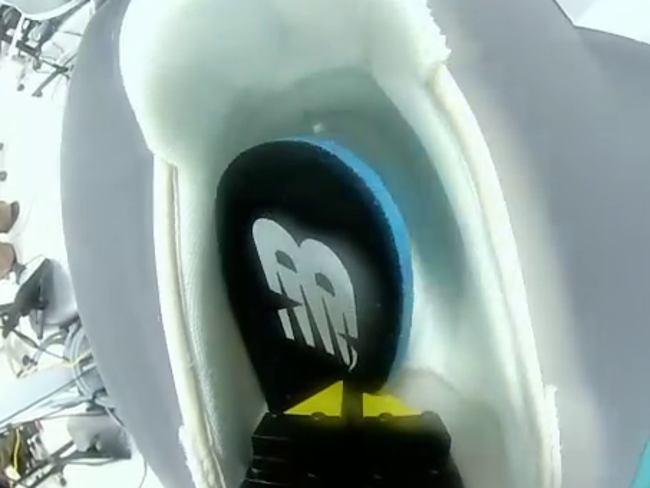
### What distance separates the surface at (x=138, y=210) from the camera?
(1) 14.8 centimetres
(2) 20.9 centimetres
(1)

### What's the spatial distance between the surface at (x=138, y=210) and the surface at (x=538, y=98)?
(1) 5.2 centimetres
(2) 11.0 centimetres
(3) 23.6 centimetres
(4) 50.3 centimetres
(3)

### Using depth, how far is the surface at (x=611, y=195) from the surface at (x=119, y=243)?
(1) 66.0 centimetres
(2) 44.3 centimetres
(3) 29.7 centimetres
(3)

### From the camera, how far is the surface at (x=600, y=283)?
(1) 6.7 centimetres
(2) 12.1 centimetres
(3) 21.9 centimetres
(2)

